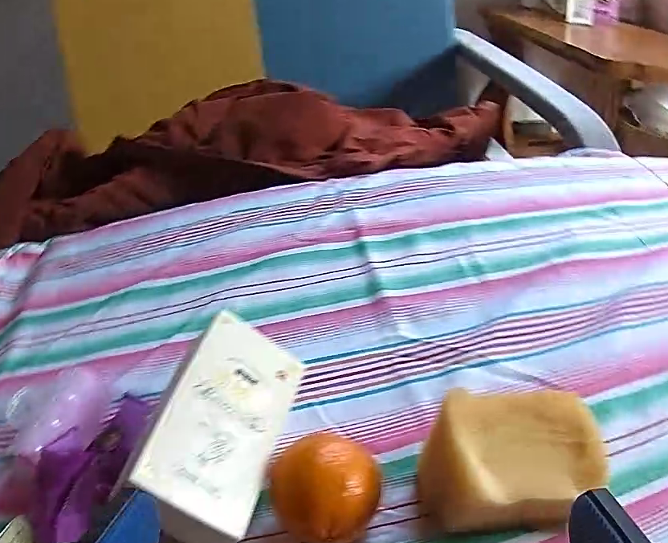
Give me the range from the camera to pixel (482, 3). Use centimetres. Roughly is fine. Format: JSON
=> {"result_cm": 111}
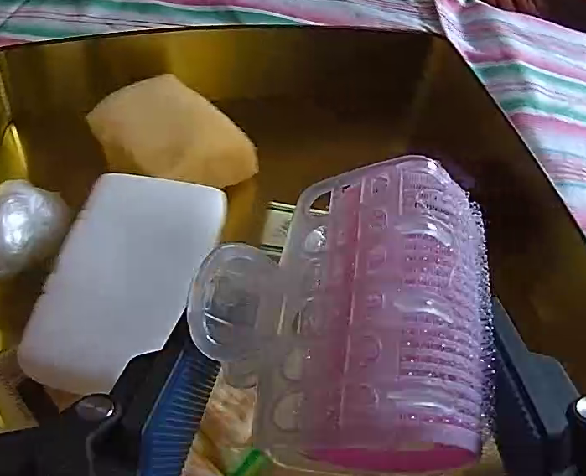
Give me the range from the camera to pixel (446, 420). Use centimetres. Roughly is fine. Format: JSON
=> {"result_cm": 8}
